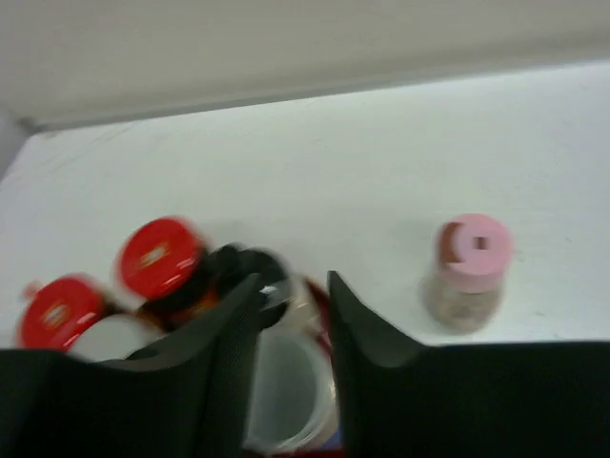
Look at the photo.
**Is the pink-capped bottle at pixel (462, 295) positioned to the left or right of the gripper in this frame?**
Right, judging by the image.

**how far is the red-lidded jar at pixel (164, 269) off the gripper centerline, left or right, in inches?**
That's 3.8 inches to the left.

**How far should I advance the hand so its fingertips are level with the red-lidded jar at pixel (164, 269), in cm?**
About 7.1 centimeters along the axis.

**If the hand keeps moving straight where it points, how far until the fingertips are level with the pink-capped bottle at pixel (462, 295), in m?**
0.057 meters from the fingertips.

